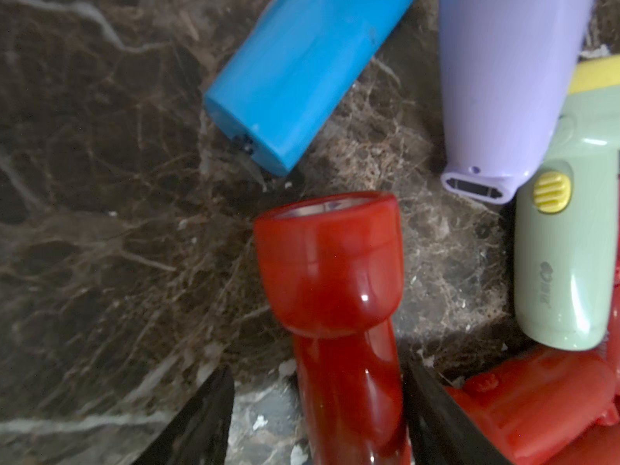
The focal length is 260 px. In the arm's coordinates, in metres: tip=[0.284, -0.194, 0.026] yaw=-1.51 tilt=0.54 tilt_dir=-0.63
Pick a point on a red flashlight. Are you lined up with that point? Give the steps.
Red flashlight: pixel (329, 243)
Going straight down, the gripper lands at: (317, 379)
Gap right in the picture ≈ -0.006 m (measured in the arm's xy plane; from this camera angle, the point appears right of the landing spot)
Gap up in the picture ≈ 0.049 m
Picture right, in the arm's axes = (cos(yaw), sin(yaw)) = (cos(-1.51), sin(-1.51)) = (0.061, -0.998)
Picture up, in the arm's axes = (-sin(yaw), cos(yaw)) = (0.998, 0.061)
Move = gap right × picture right + gap up × picture up = -0.006 × (0.061, -0.998) + 0.049 × (0.998, 0.061) = (0.049, 0.009) m
New position = tip + move = (0.284, -0.194) + (0.049, 0.009) = (0.333, -0.185) m
Length of the move = √(0.049² + 0.009²) = 0.050 m
Lined up (within 0.02 m)? 0.050 ≥ 0.02, so no
